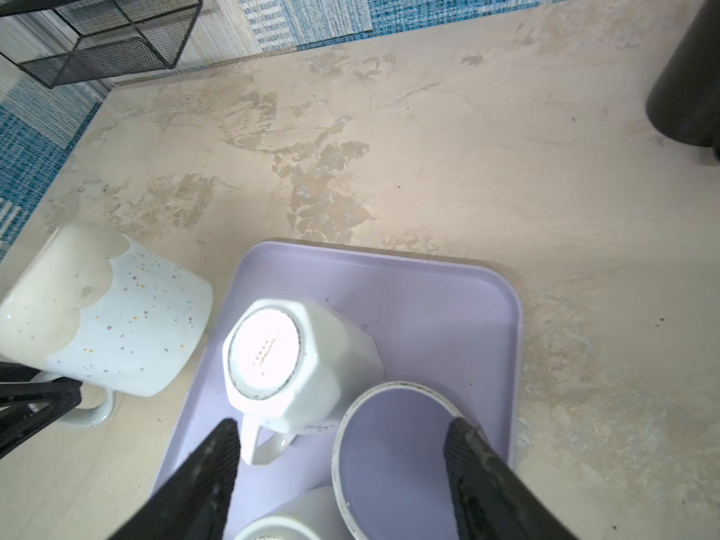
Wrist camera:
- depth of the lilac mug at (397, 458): 6 in.
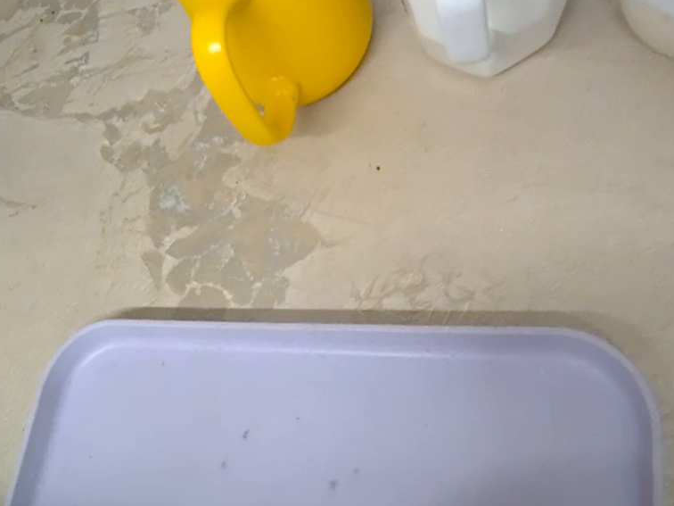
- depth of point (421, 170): 11 in.
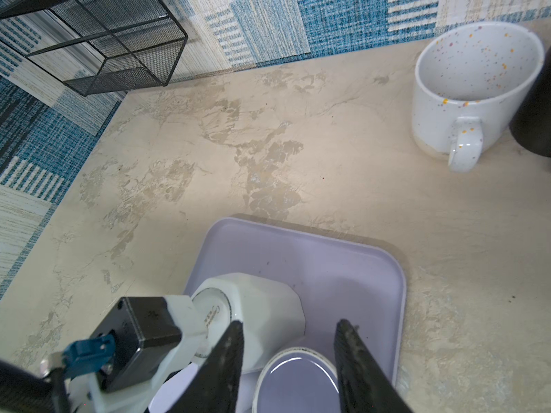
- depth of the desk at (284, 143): 15 in.
